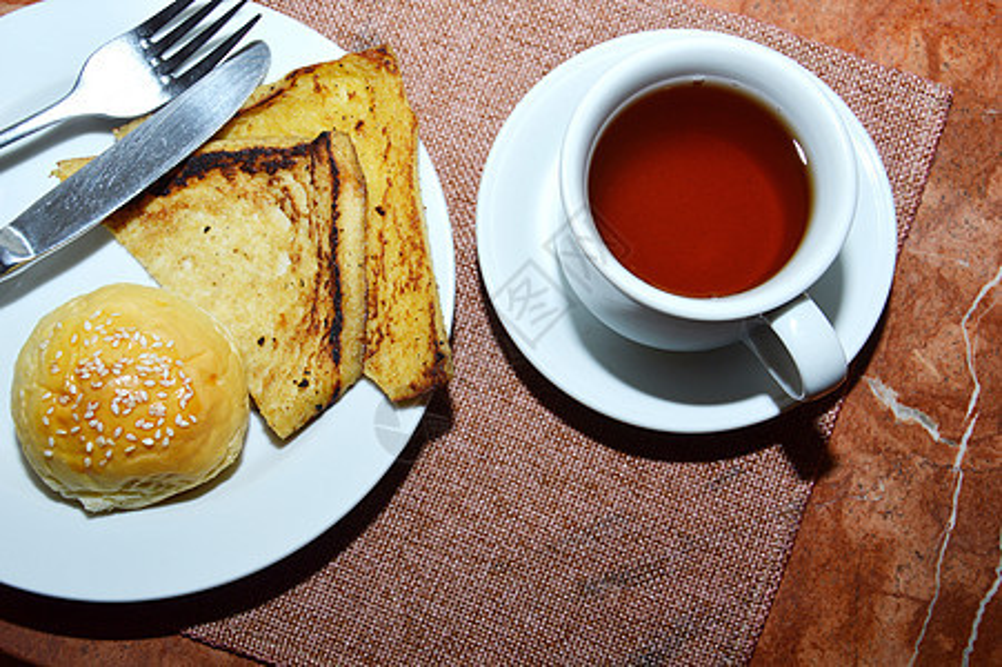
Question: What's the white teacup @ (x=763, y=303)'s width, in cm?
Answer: 9.3 centimetres

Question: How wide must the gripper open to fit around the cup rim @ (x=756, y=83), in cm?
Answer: 9.2 centimetres

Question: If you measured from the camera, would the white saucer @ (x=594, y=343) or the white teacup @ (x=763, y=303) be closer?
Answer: the white teacup

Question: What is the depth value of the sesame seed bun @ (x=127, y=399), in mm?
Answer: 429 millimetres

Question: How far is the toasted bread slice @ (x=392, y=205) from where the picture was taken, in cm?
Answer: 44.5 centimetres

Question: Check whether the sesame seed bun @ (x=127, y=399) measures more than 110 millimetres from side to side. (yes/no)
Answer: no

